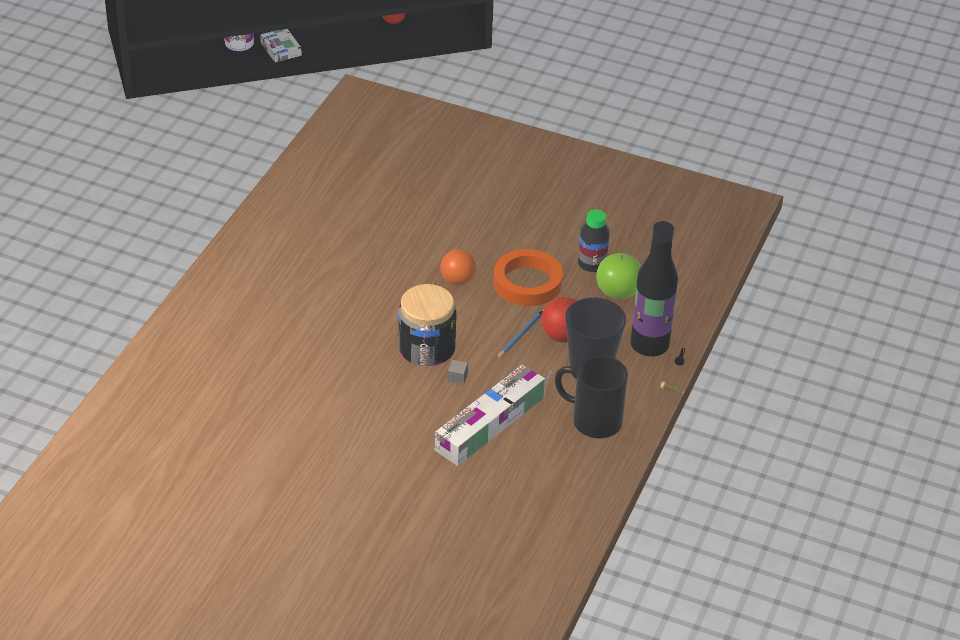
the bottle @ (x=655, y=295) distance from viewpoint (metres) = 3.04
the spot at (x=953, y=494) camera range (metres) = 4.03
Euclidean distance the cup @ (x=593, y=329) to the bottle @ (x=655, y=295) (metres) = 0.11
